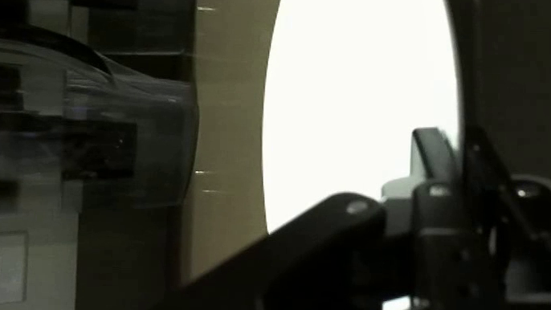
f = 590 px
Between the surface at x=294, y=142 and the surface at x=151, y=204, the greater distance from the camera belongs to the surface at x=151, y=204.
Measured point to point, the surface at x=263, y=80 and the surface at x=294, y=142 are 11.5 centimeters apart.
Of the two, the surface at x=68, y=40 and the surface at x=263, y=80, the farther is the surface at x=68, y=40.
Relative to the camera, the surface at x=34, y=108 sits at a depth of 57.9 centimeters.
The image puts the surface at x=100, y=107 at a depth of 59.9 centimeters.
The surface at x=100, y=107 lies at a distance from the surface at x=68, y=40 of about 7.0 centimeters.
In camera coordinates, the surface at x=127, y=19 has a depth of 66.1 centimeters.
